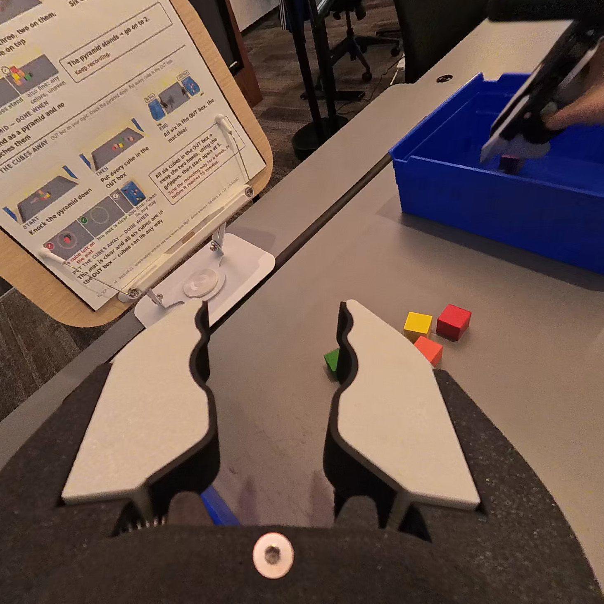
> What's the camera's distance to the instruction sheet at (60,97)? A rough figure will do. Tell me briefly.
Approximately 32 centimetres.
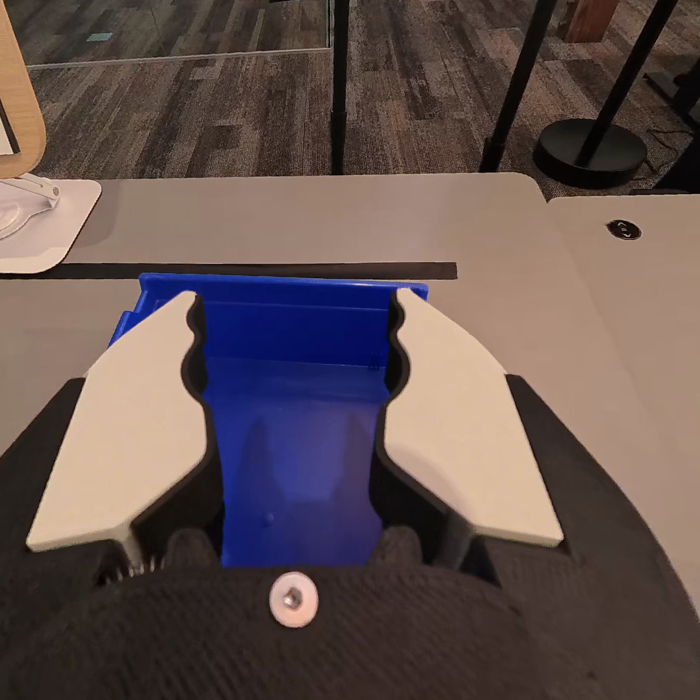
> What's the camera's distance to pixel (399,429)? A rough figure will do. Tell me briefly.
Approximately 8 centimetres.
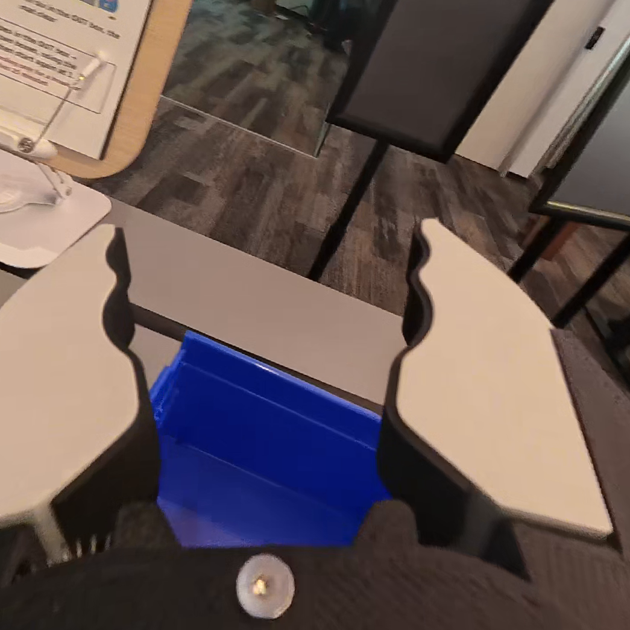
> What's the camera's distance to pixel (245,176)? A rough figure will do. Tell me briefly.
Approximately 228 centimetres.
